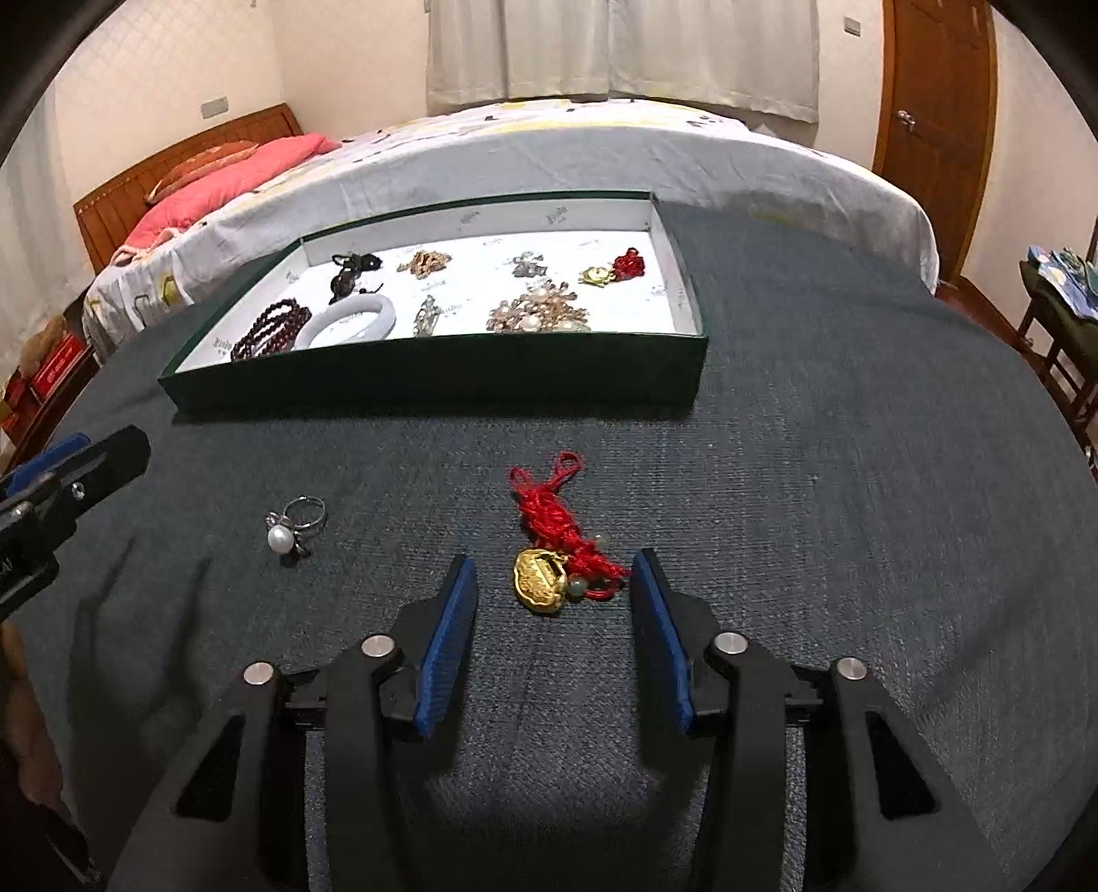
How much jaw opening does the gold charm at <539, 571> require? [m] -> 0.016 meters
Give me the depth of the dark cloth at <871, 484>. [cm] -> 13.7 centimeters
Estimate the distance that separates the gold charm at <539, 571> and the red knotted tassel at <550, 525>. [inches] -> 0.6 inches
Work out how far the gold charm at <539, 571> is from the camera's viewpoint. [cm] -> 12.3 centimeters
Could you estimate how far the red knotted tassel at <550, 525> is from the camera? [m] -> 0.130 meters
